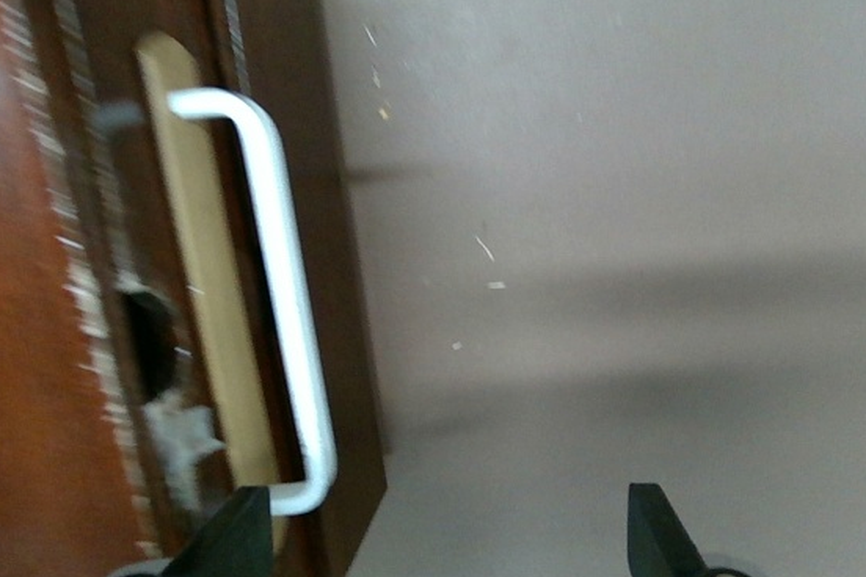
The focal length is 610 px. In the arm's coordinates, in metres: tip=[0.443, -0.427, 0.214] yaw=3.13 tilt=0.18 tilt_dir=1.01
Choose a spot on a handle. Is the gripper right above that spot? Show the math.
Handle: pixel (195, 102)
Where the gripper would land: (505, 284)
Offset right in the image ≈ -0.097 m
Offset up in the image ≈ 0.108 m
Image right, in the arm's axes = (cos(yaw), sin(yaw)) = (cos(3.13), sin(3.13)) = (-1.000, 0.012)
Image up, in the arm's axes = (-sin(yaw), cos(yaw)) = (-0.012, -1.000)
Move = offset right * image right + offset up * image up = -0.097 * (-1.000, 0.012) + 0.108 * (-0.012, -1.000) = (0.096, -0.109) m
Target = tip + move = (0.443, -0.427) + (0.096, -0.109) = (0.539, -0.536) m
Distance to move = sqrt(0.096^2 + (-0.109)^2) = 0.145 m
Lined up (within 0.02 m)? 0.145 >= 0.02, so no
